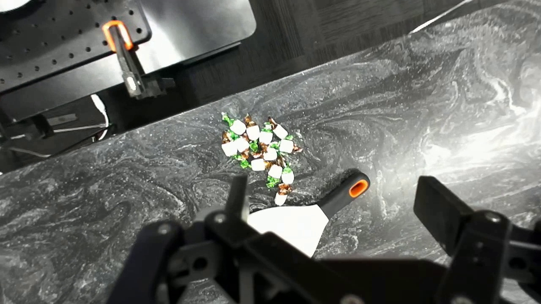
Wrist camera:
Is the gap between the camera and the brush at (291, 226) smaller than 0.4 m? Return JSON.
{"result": false}
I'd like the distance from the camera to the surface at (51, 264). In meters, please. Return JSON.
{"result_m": 0.527}
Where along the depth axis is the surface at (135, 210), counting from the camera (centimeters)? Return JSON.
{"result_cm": 52.3}
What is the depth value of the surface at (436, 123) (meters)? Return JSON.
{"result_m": 0.552}
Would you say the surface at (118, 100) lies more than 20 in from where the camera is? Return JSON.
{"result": true}
